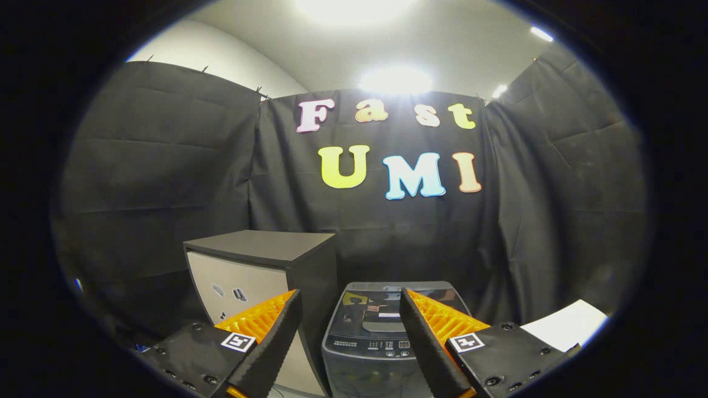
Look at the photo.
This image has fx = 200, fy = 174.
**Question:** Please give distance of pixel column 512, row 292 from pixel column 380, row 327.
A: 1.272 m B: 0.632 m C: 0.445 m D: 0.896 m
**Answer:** D

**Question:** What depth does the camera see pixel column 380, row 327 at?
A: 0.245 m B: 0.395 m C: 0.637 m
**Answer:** B

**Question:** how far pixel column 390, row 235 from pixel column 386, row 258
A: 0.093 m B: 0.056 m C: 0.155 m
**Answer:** C

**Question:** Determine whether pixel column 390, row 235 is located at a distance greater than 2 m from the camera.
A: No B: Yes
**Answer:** A

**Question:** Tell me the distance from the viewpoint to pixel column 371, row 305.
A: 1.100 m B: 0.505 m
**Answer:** B

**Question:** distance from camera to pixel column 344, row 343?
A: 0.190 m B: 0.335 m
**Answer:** B

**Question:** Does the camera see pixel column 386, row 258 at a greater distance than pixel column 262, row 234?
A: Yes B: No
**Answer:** A

